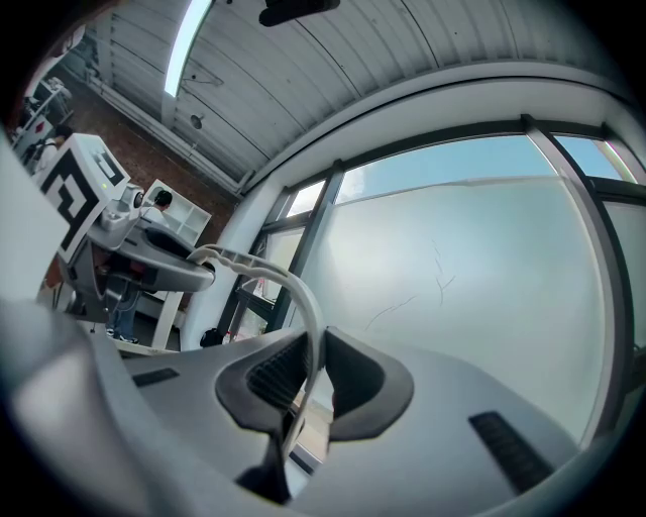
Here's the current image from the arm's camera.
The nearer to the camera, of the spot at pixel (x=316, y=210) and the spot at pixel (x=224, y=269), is the spot at pixel (x=316, y=210).
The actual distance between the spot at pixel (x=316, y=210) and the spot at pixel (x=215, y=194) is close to 214.7 cm.
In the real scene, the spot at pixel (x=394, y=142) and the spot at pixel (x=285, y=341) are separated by 152.8 cm, point to point.
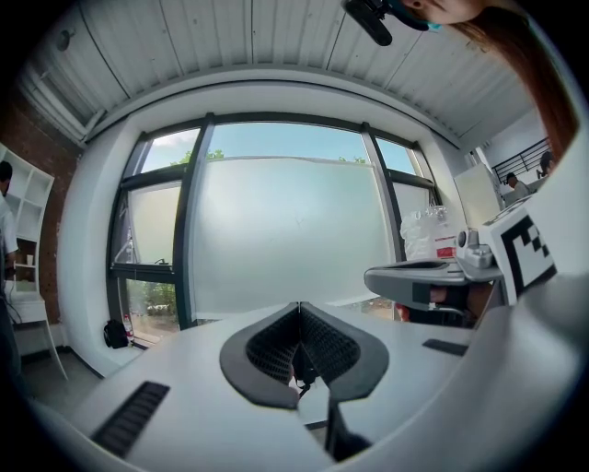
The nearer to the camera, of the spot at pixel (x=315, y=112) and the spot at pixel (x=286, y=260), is the spot at pixel (x=286, y=260).
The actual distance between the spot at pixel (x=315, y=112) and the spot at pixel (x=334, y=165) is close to 66.0 cm.
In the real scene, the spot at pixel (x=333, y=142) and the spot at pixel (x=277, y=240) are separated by 111.5 cm, point to point.
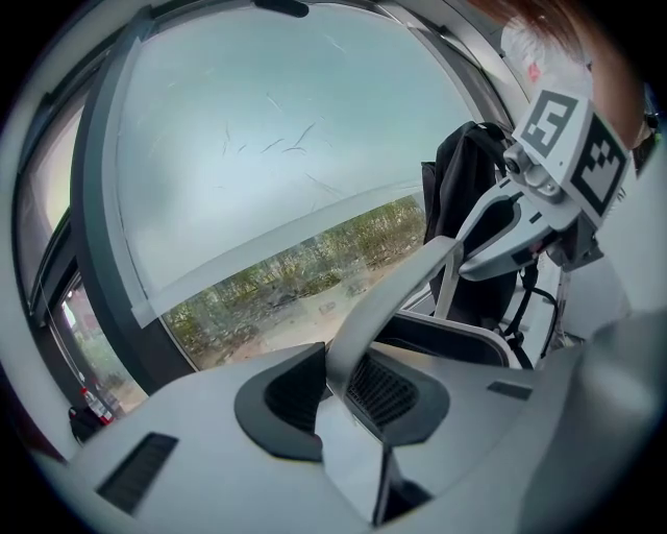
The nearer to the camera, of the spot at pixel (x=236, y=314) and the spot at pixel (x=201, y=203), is the spot at pixel (x=201, y=203).
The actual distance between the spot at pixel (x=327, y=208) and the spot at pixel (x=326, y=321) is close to 31.2 cm.
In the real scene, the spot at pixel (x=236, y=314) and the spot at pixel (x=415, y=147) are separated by 69.4 cm, point to point.
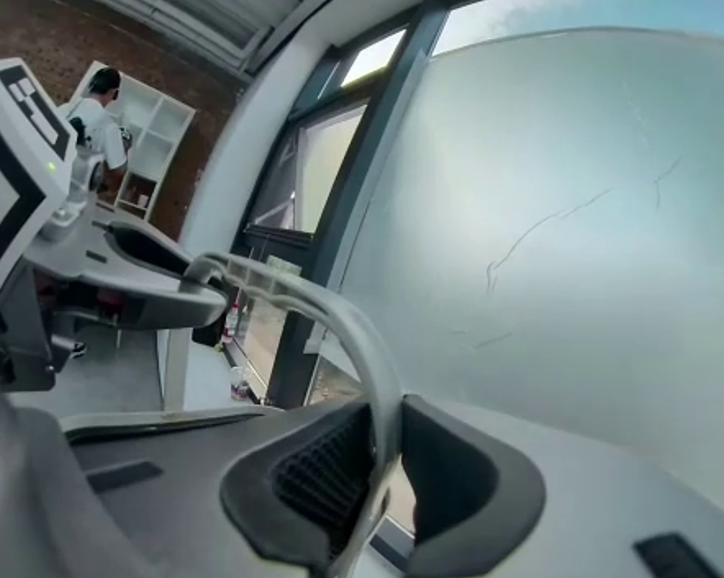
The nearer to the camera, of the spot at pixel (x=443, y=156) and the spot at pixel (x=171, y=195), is the spot at pixel (x=443, y=156).
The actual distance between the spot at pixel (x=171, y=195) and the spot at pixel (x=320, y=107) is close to 164.5 cm.
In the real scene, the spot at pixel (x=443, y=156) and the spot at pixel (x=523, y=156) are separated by 23.6 cm, point to point.
